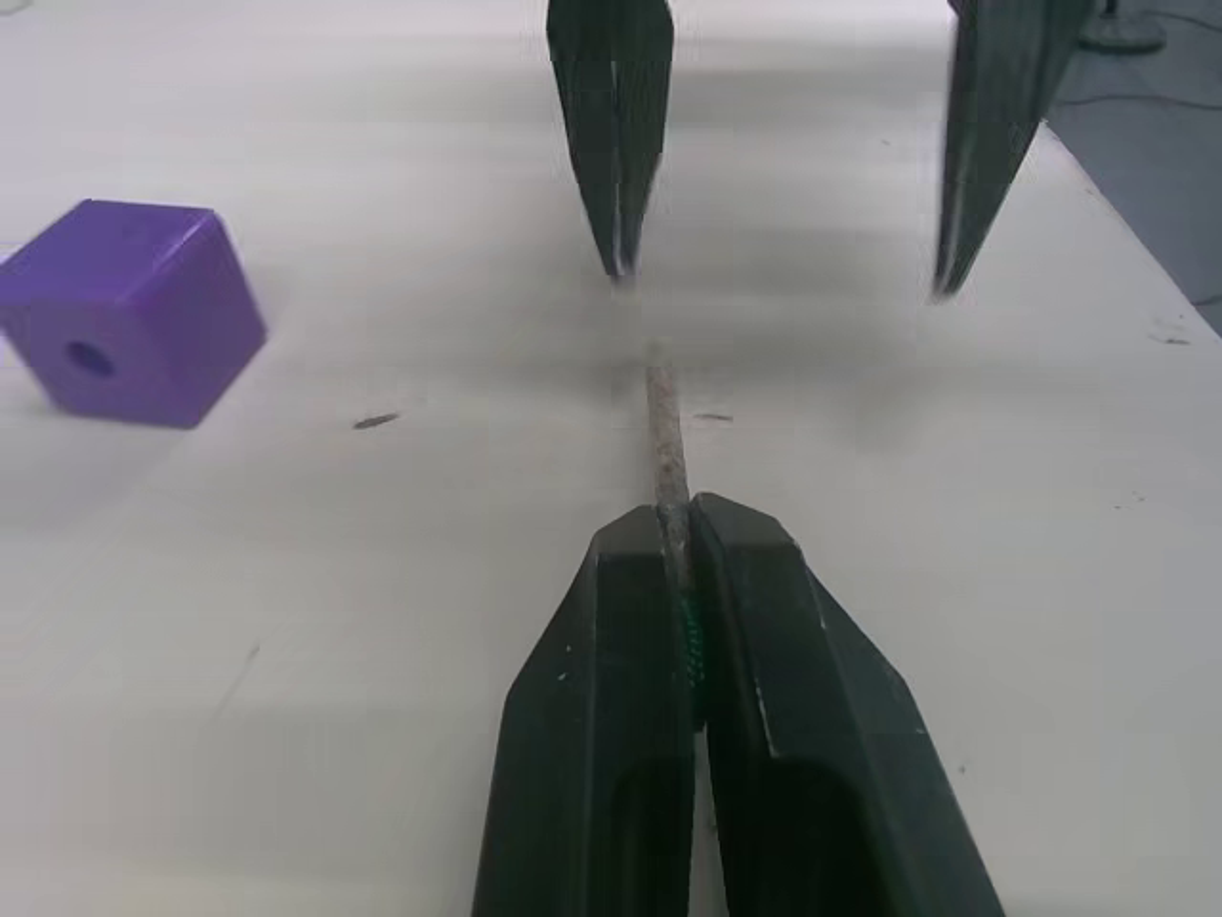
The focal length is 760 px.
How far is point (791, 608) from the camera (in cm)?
7.1
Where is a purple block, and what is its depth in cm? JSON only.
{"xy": [128, 314], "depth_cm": 12.1}
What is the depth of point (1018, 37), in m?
0.099
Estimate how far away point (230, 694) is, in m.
0.100
